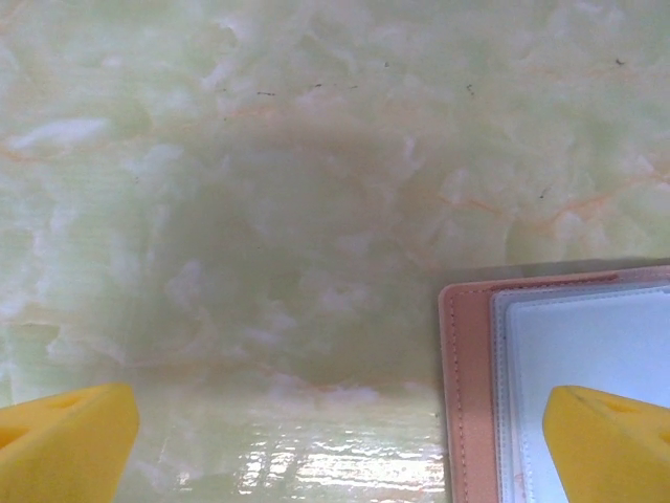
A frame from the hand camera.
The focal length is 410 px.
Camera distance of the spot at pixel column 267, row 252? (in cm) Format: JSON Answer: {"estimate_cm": 13.2}
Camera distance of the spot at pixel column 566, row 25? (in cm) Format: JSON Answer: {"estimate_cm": 13.9}
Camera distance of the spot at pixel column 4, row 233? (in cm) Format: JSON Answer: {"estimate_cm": 12.8}
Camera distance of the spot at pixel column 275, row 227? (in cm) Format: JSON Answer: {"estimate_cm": 13.2}
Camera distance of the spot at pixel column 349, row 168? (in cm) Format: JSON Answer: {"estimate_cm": 13.4}
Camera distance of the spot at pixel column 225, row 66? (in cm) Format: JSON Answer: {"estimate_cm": 13.2}
